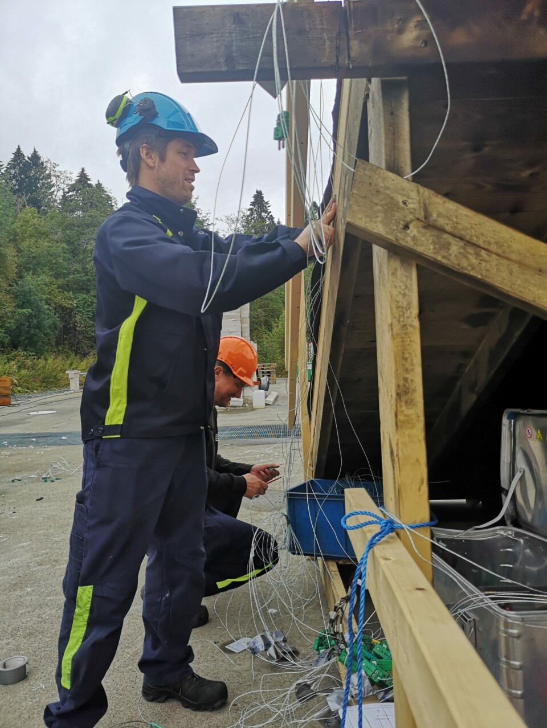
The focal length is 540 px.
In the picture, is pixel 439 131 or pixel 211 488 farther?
pixel 211 488

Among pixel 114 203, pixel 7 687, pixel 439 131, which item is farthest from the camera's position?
pixel 114 203

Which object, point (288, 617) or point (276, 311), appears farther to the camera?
point (276, 311)

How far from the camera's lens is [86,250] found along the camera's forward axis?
32625 mm

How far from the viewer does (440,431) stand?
111 inches

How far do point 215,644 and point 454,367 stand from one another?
163cm

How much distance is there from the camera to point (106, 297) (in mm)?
1779

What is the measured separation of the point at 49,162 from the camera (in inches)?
1590

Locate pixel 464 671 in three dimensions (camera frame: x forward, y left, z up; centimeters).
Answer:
(75, -27, -43)

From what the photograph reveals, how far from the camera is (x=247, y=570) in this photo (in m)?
2.56

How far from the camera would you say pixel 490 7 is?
3.69 feet

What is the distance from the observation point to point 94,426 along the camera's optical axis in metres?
1.72

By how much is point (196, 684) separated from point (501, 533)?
49.0 inches

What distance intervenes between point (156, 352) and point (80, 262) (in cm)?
3317

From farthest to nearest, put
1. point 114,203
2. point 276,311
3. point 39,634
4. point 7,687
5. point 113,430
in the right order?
point 114,203
point 276,311
point 39,634
point 7,687
point 113,430

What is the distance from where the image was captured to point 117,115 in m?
1.97

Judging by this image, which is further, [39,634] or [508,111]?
[39,634]

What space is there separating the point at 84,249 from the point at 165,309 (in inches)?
1324

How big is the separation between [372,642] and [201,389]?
1.20 metres

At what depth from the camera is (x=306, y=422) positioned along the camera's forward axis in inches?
132

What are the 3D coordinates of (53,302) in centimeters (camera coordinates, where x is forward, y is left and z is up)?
(2822, 1157, 325)

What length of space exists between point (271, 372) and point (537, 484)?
45.9 feet

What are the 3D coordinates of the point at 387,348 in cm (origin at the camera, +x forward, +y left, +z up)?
(119, -25, 3)
